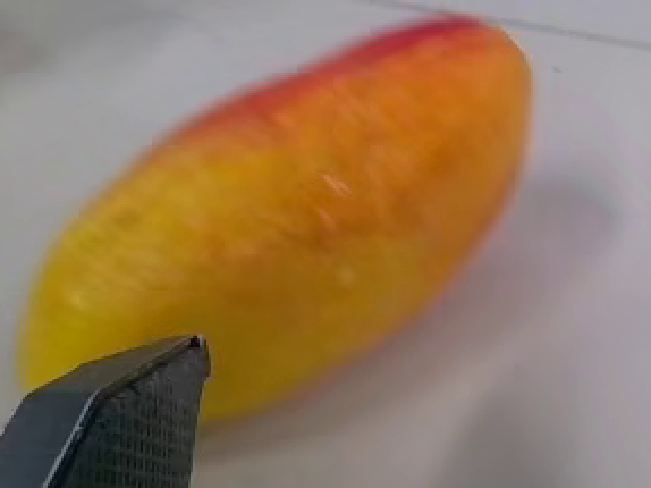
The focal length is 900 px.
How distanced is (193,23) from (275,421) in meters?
0.16

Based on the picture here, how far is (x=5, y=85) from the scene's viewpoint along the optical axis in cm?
25.8

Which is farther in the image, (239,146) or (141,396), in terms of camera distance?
(239,146)

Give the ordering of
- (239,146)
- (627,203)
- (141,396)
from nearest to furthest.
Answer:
(141,396) < (239,146) < (627,203)

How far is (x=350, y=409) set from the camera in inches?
6.33

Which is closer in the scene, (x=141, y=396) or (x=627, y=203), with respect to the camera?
(x=141, y=396)

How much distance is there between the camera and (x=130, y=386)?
0.263 ft

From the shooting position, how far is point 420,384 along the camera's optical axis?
0.542 feet

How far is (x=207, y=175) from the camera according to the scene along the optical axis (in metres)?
0.14

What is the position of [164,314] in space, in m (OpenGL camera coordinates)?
(-0.024, -0.011, -0.137)

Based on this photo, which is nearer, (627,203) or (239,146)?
(239,146)

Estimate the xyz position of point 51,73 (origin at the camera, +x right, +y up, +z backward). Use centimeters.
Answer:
(-7.4, 4.6, -26.1)

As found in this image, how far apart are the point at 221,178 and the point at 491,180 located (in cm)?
5.1

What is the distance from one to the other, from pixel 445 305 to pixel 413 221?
3.4 cm

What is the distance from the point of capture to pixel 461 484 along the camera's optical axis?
0.15m

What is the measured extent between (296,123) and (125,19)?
15.3 cm

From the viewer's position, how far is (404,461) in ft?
0.50

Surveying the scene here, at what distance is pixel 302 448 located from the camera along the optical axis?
154 mm

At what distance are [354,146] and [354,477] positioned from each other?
0.181 feet

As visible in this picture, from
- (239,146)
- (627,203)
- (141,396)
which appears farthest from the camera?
(627,203)

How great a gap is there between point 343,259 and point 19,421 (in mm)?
78

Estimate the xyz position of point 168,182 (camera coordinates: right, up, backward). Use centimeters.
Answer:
(-2.4, 0.9, -14.5)

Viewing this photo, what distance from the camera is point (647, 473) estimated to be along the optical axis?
0.15m
